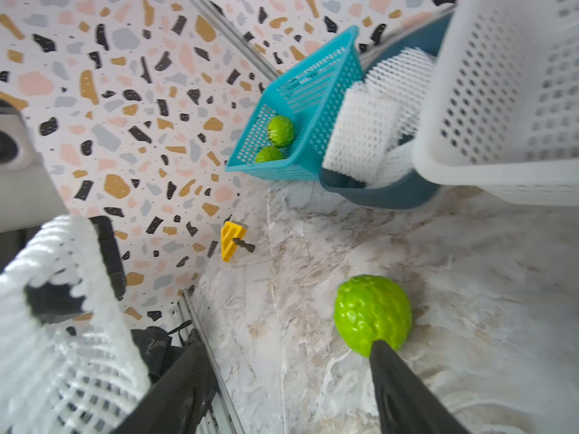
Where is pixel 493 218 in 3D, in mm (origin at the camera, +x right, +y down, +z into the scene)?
(194, 2, 232)

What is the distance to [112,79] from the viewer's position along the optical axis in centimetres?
63.6

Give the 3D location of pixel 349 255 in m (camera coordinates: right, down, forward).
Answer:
(0.085, 0.051, 0.344)

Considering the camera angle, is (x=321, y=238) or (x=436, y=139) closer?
(x=436, y=139)

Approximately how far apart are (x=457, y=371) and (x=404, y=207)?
162 mm

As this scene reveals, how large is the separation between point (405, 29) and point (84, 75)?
0.765 m

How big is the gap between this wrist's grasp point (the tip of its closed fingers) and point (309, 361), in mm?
259

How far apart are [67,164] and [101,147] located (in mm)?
86

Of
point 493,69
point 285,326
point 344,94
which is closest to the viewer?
point 493,69

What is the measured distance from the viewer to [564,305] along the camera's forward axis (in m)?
0.177

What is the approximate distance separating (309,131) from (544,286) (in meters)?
0.296

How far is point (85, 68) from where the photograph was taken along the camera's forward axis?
607 mm

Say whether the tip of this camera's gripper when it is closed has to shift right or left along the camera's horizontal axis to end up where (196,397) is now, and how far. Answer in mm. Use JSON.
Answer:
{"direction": "left", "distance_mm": 32}

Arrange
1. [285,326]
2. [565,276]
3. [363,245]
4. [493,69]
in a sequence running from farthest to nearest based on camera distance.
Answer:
[285,326] → [363,245] → [493,69] → [565,276]

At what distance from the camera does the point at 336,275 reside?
0.345 metres

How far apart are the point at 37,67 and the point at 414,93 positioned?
81.3 centimetres

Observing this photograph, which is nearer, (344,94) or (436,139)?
(436,139)

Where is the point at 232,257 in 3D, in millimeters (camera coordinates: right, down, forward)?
(-147, 97, 628)

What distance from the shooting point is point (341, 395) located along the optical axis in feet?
0.886

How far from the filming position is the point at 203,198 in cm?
78.8

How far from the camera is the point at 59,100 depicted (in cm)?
59.2

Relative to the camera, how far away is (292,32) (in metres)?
0.652

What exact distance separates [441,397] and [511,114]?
256 millimetres

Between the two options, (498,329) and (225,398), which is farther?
(225,398)

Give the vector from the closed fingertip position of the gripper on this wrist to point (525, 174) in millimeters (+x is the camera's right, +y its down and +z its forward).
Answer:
(135, -73, 44)

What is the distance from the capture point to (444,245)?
0.838ft

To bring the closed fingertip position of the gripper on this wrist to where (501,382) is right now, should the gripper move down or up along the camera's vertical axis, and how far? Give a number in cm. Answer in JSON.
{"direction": "down", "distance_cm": 6.6}
